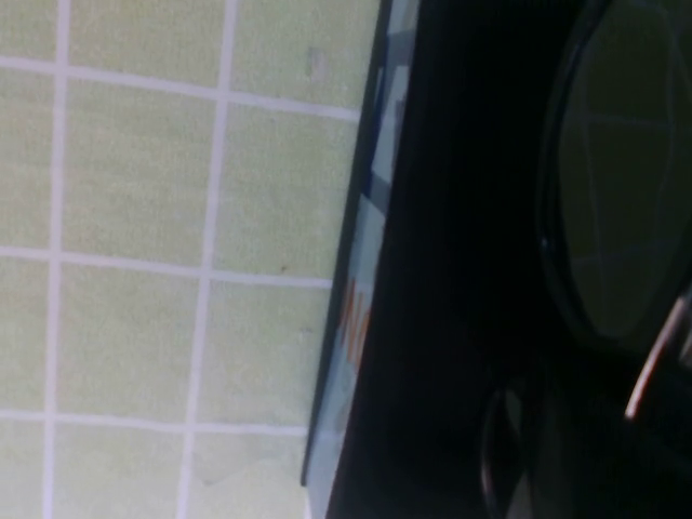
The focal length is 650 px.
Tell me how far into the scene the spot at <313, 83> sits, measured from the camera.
17.4 centimeters
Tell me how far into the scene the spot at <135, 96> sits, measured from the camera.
17.0 centimeters
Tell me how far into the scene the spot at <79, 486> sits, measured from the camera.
19.6 centimeters
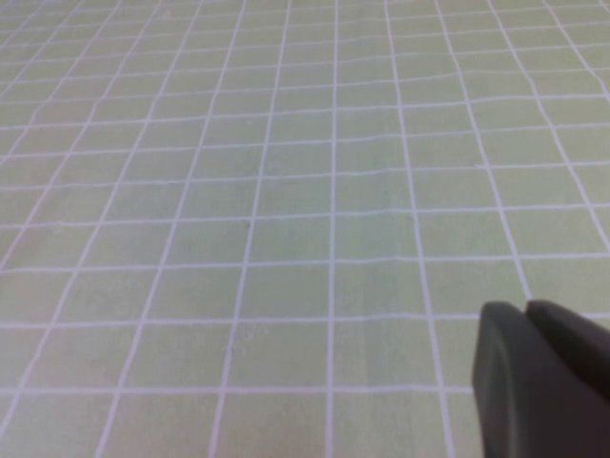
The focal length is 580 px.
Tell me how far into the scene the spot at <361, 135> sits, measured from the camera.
41.7 centimeters
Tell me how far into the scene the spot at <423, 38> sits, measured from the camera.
52.5 centimeters
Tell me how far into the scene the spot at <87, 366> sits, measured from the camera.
28.2 centimeters
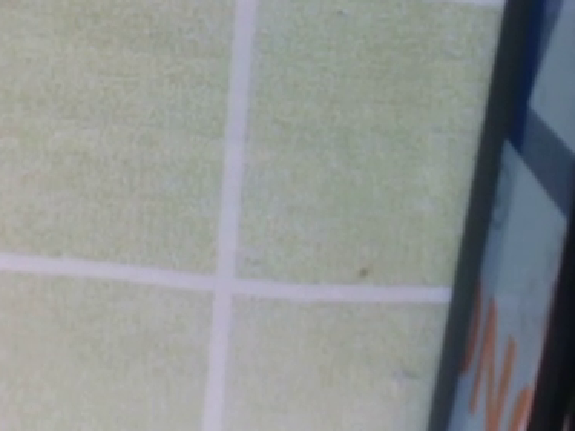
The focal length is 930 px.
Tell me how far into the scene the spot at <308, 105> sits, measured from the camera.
13.8 centimeters
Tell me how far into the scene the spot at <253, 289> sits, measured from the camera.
14.8 centimeters
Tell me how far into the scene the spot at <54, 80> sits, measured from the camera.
13.8 centimeters
